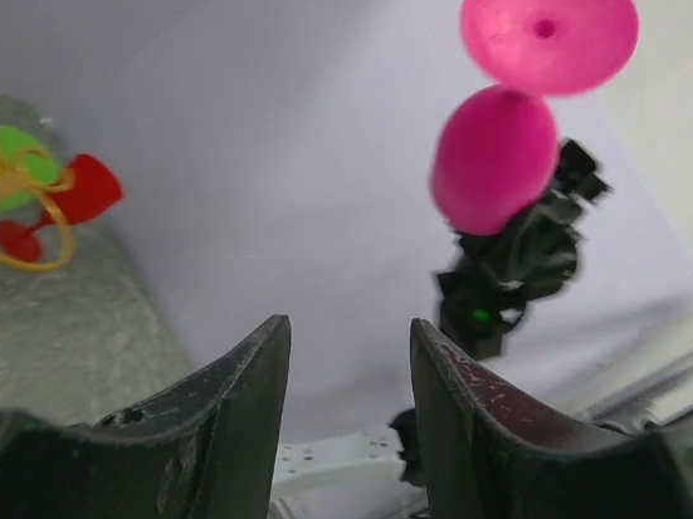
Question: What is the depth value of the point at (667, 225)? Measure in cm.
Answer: 82.9

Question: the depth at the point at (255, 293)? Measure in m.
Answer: 0.933

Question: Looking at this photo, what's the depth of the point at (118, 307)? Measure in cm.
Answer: 83.1

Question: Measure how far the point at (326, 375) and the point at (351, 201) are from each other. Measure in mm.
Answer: 325

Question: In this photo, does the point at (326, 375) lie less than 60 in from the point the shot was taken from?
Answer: Yes.

